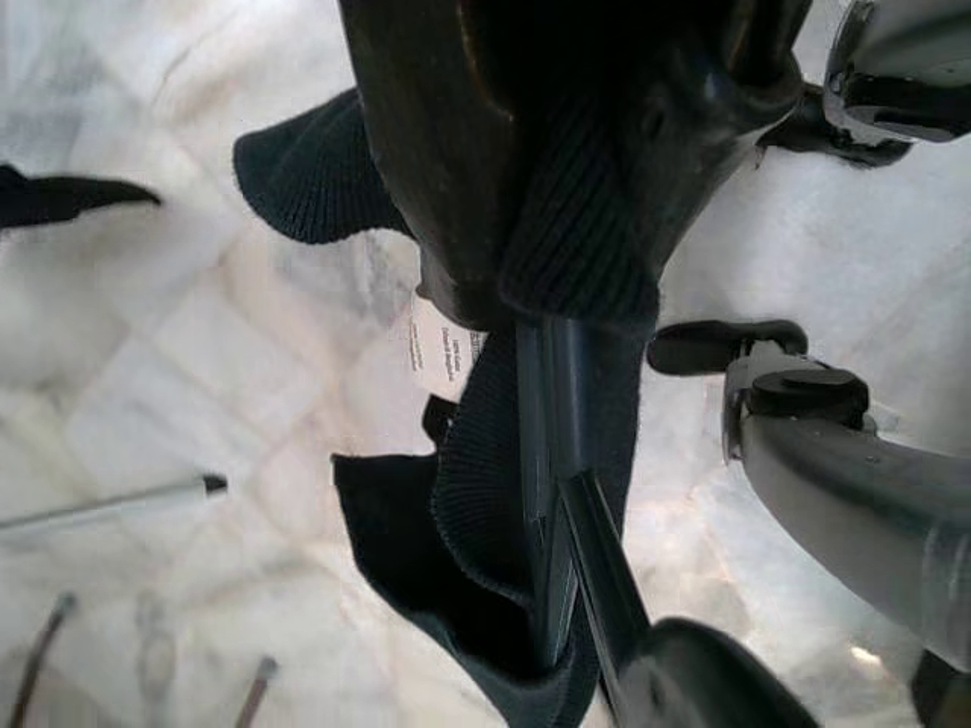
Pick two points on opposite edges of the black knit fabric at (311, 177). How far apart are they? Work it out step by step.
Real size ≈ 2.5 cm
Endpoints: (290, 120), (335, 240)
Size in the image = √((335 − 290)² + (240 − 120)²) = 128 px
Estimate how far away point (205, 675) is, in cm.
108.9
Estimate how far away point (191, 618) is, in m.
1.056
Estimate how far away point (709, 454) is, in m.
0.792
